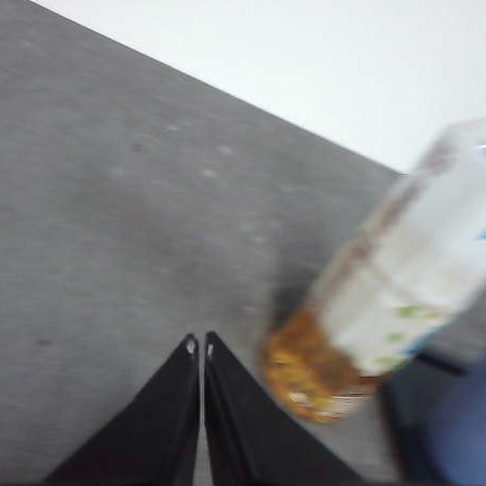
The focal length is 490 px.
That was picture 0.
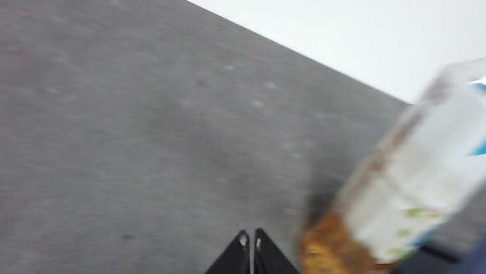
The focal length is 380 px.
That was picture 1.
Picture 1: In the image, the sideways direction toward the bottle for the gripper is right.
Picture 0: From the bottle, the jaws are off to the left as seen in the photo.
